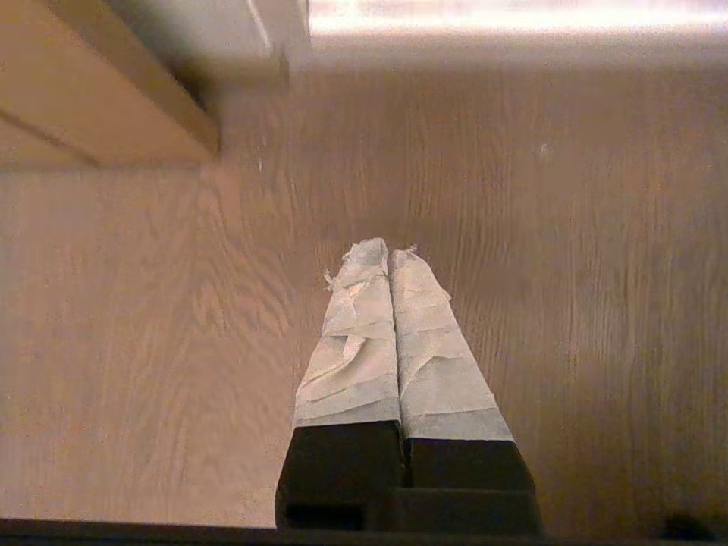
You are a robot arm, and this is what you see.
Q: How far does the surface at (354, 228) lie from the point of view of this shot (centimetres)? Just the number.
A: 64
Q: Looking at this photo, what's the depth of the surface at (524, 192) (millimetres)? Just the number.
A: 641
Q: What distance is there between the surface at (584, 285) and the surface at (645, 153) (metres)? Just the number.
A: 0.19
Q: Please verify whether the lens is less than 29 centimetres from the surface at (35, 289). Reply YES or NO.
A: NO
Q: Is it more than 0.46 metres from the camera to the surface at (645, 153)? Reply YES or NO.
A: YES
